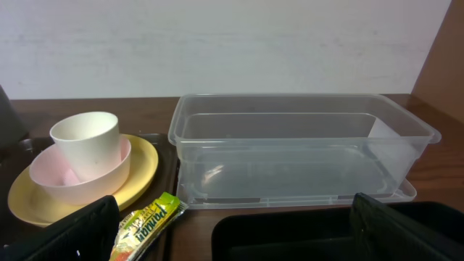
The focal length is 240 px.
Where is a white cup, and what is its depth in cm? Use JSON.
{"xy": [94, 141], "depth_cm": 28.3}
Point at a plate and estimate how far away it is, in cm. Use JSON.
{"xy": [32, 206], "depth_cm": 28.9}
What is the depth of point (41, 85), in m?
0.57
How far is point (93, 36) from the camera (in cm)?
52.6
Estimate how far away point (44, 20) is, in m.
0.50
